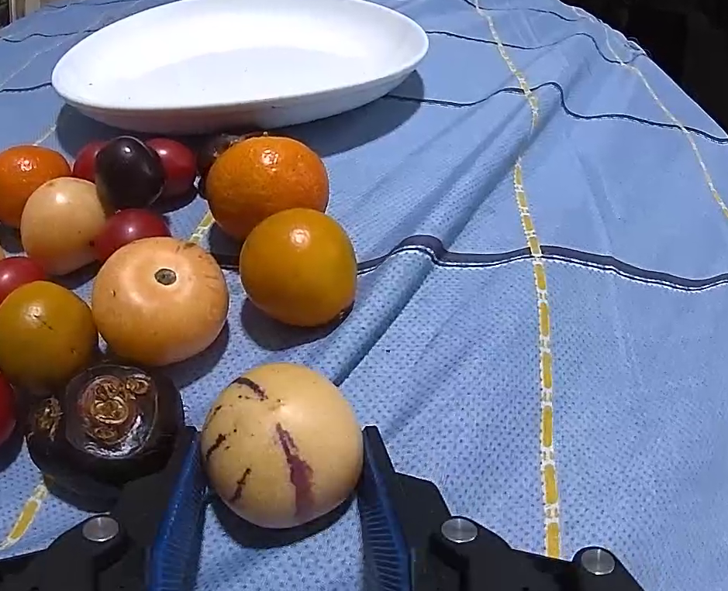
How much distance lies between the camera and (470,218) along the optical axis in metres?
0.206

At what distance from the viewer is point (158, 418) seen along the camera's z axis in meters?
0.114

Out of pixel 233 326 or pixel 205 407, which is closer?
pixel 205 407

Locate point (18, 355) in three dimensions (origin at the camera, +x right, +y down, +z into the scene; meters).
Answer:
(-0.101, 0.017, 0.113)

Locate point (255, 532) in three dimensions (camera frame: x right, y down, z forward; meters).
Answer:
(-0.026, 0.061, 0.109)

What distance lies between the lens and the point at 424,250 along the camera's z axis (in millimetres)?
180

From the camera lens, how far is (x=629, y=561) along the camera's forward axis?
0.105 metres

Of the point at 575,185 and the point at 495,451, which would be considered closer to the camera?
the point at 495,451

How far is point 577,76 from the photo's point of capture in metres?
0.329

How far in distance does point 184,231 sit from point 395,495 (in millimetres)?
149

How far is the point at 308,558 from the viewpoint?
0.347 ft

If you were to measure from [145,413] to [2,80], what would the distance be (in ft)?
1.471

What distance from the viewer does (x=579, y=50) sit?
1.224 feet

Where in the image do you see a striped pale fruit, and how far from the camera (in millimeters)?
[281, 444], 99 millimeters

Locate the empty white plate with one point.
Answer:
[94,91]

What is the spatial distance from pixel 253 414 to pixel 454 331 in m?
0.084

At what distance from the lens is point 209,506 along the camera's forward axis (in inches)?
4.44

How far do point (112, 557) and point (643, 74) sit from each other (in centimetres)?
50.8

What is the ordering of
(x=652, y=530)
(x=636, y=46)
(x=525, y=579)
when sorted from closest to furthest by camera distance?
(x=525, y=579) < (x=652, y=530) < (x=636, y=46)
